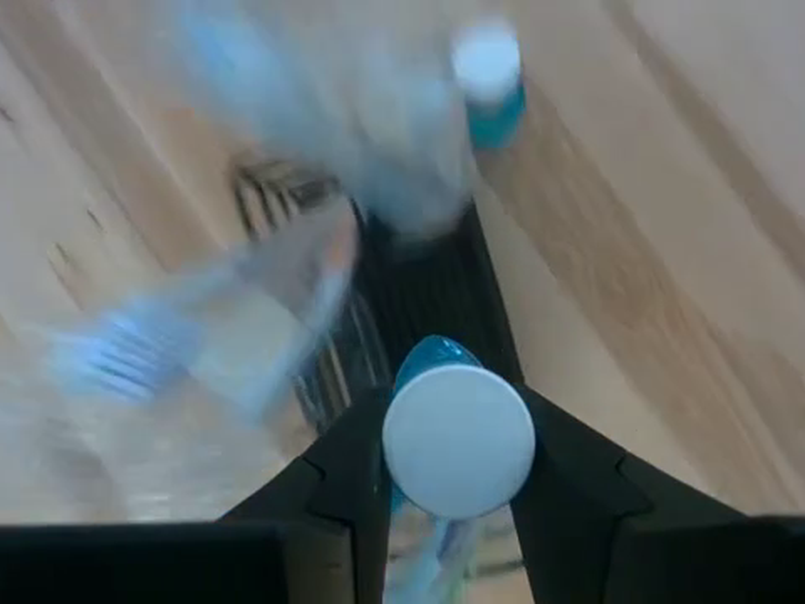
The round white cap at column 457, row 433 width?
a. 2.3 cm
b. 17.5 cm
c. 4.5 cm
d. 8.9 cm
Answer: a
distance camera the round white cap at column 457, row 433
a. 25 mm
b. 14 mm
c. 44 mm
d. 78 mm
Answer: d
